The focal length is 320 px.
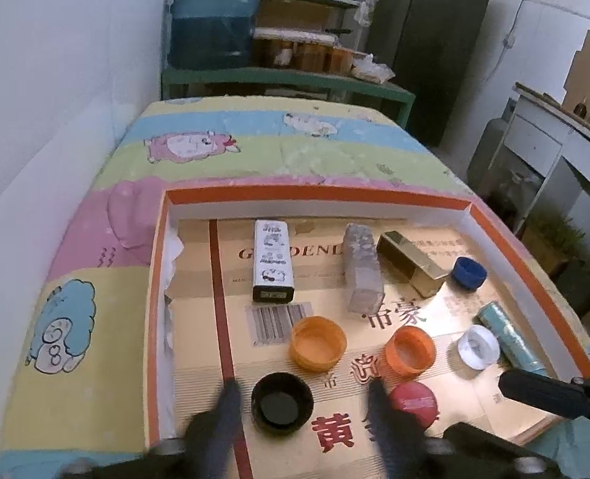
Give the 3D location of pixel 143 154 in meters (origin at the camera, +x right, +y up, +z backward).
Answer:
(-0.186, 0.113, -0.358)

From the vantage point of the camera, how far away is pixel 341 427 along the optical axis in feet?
0.458

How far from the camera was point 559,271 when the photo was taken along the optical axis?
983 millimetres

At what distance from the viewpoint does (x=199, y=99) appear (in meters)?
0.581

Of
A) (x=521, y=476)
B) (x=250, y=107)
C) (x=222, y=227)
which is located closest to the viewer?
(x=521, y=476)

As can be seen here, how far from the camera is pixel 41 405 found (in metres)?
0.117

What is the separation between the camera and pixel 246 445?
12.7 centimetres

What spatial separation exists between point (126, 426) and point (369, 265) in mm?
173

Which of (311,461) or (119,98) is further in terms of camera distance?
(119,98)

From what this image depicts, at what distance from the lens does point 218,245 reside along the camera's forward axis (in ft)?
0.767

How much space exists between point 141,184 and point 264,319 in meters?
0.207

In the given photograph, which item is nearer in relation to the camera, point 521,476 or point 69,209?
point 521,476

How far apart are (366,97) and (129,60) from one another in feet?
6.412

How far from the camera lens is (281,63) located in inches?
36.22

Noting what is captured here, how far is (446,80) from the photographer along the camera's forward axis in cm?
188.1

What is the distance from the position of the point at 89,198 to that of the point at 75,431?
0.779ft

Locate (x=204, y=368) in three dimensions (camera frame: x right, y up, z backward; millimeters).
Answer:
(-48, -66, -153)

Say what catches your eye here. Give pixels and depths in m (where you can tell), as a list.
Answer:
- black cap (282, 402): 0.141 m
- red cap (411, 400): 0.143 m
- water jug (216, 16)
